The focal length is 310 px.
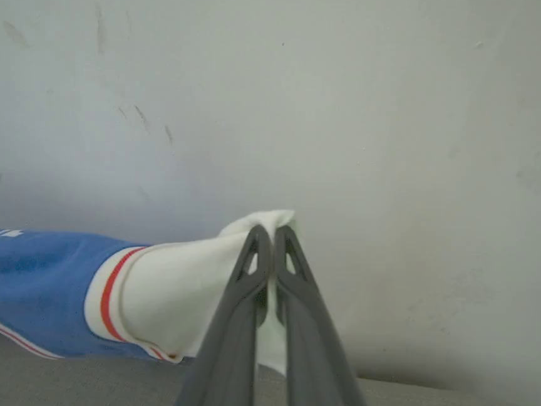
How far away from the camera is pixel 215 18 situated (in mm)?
165

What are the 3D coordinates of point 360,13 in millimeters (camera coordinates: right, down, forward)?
(46, -98, 155)

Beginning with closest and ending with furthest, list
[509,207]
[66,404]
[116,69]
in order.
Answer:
1. [116,69]
2. [509,207]
3. [66,404]

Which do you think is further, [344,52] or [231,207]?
[231,207]

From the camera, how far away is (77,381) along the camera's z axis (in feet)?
0.922

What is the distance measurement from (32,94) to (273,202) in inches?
7.40

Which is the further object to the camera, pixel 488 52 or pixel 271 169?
pixel 271 169

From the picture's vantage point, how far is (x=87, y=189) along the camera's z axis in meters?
0.265

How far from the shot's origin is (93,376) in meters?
0.285

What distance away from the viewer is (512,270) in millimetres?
265

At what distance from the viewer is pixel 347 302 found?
0.328m

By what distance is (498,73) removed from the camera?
0.164 m

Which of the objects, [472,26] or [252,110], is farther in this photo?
[252,110]

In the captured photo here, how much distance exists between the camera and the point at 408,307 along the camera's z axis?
319 millimetres

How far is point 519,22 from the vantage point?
14.7 cm

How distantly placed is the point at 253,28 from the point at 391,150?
114mm

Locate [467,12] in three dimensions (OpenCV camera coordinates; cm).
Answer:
(9.9, -9.5, 14.8)

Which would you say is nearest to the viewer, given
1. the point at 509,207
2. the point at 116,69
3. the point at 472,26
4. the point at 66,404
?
the point at 472,26

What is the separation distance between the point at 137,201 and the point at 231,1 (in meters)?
0.177

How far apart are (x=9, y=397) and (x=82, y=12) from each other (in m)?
0.316

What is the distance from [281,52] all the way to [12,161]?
0.243 metres

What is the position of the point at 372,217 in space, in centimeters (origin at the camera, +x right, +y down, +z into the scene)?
(8.0, 1.1, 24.4)

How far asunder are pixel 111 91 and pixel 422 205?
0.233 meters
